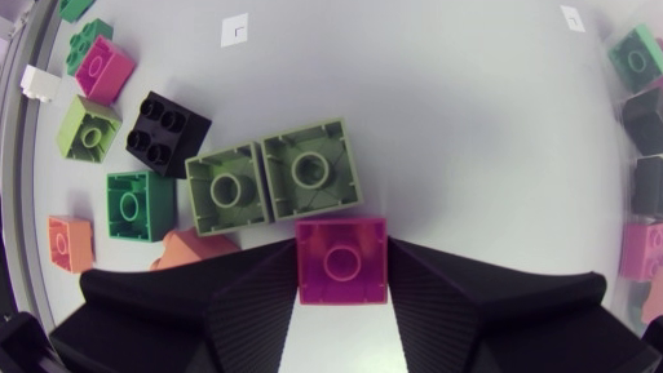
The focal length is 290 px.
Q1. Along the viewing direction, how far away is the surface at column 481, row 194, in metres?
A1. 0.116 m

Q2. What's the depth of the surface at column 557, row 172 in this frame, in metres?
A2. 0.111 m

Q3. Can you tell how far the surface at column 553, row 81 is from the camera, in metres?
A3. 0.112 m

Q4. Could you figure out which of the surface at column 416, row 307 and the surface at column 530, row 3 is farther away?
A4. the surface at column 530, row 3

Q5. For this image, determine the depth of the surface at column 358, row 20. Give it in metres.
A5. 0.124 m

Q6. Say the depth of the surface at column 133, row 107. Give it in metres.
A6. 0.139 m

